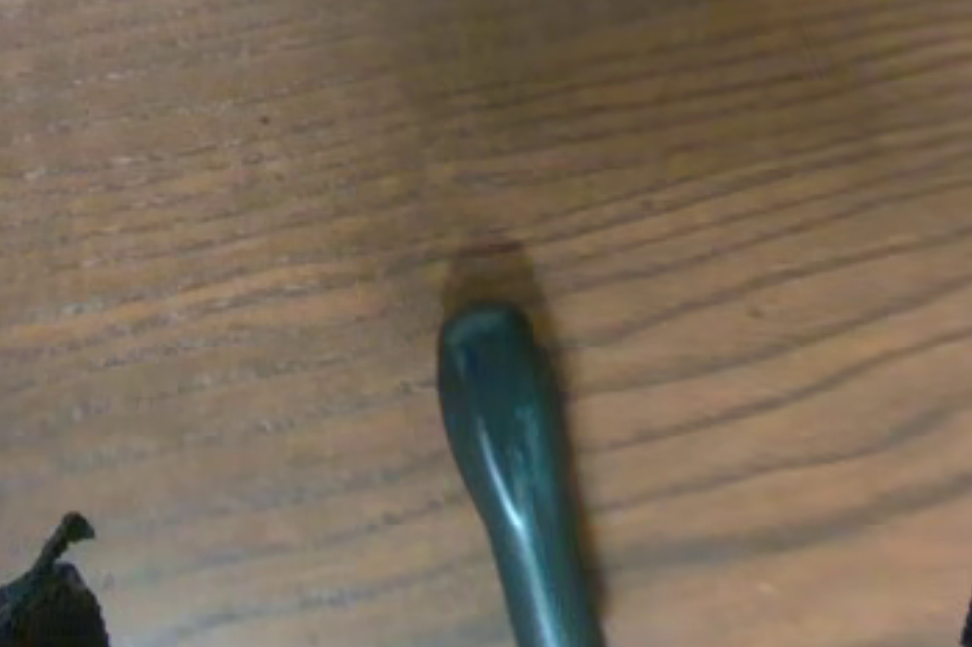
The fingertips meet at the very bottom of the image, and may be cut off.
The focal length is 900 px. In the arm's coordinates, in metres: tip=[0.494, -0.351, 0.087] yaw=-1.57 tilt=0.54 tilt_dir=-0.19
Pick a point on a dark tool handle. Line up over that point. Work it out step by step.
Dark tool handle: at (498, 381)
Where the gripper would land: (480, 530)
Offset right in the image ≈ 0.002 m
Offset up in the image ≈ 0.028 m
Image right, in the arm's axes = (cos(yaw), sin(yaw)) = (cos(-1.57), sin(-1.57)) = (0.001, -1.000)
Image up, in the arm's axes = (-sin(yaw), cos(yaw)) = (1.000, 0.001)
Move = offset right * image right + offset up * image up = 0.002 * (0.001, -1.000) + 0.028 * (1.000, 0.001) = (0.028, -0.002) m
Goal = tip + move = (0.494, -0.351) + (0.028, -0.002) = (0.522, -0.353) m
Distance to move = sqrt(0.028^2 + (-0.002)^2) = 0.028 m
Already lined up (within 0.02 m)? 0.028 >= 0.02, so no
